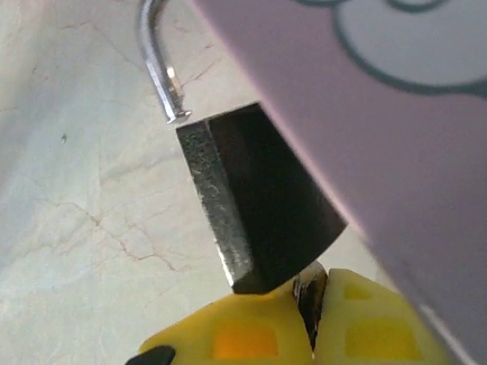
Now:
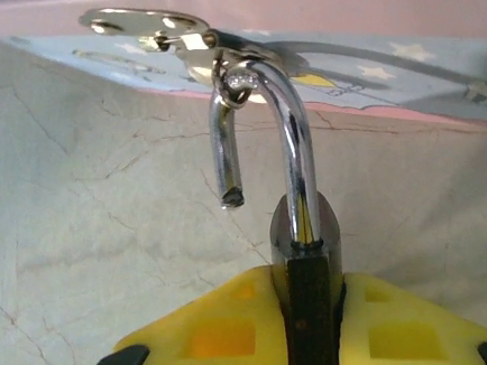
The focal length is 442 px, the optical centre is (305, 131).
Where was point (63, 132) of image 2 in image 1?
[140, 54]
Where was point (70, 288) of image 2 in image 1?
[148, 188]
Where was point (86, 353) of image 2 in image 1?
[165, 243]
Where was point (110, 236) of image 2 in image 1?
hidden
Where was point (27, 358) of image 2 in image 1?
[111, 253]
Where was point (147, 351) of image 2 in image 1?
on the gripper
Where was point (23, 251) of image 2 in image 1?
[105, 162]
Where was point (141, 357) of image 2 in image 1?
on the gripper
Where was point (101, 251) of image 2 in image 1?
[177, 153]
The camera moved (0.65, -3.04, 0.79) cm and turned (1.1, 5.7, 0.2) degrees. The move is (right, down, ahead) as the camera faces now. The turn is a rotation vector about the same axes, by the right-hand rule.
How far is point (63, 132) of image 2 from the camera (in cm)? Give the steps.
Same point in image 1: (140, 54)
Lens distortion: small
Without the rotation = (140, 54) rotated by (-1.1, -5.7, -0.2) degrees = (88, 60)
Shift in y = 60 − 132 = -72 px
Pixels from centre = 60 − 131 = -71 px
Depth = (focal length × move down − pixels from centre × move ahead) / shift = (442 × (-3.04) − (-71) × 0.79) / (-72) = (-1343.68 − (-56.09)) / (-72) = -1287.59 / (-72) = 17.9 cm
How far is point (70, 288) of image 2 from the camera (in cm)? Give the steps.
Same point in image 1: (148, 188)
Lens distortion: small
Without the rotation = (148, 188) rotated by (-1.1, -5.7, -0.2) degrees = (96, 200)
Shift in y = 200 − 288 = -88 px
Pixels from centre = 200 − 131 = 69 px
Depth = (focal length × move down − pixels from centre × move ahead) / shift = (442 × (-3.04) − 69 × 0.79) / (-88) = (-1343.68 − 54.51) / (-88) = -1398.19 / (-88) = 15.9 cm
